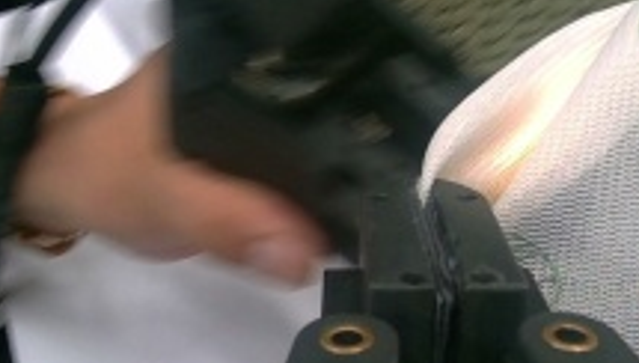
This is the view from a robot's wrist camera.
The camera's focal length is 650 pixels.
Given 70 millimetres, is the spot at 503,191 nearer the camera than that? Write 1 for yes and 0 for no.
0
Given 300 millimetres, is the spot at 462,132 nearer the camera than that? Write 1 for yes and 0 for no.
1
Given 700 millimetres, is the spot at 99,313 nearer the camera than that? Write 1 for yes and 0 for no.
1
Given 70 millimetres, is the spot at 340,191 nearer the camera than that? Write 1 for yes and 0 for no.
0
Given 120 millimetres, is the spot at 375,93 nearer the camera than that? Write 1 for yes and 0 for no.
0
Given 80 millimetres, is the spot at 150,87 nearer the camera than that? Write 1 for yes and 0 for no.
0
Can you measure the spot at 99,313 to the spot at 503,191? Roughly is fine.
approximately 213 millimetres
What distance separates the spot at 117,284 from the camera? Roughly is fine.
approximately 306 millimetres
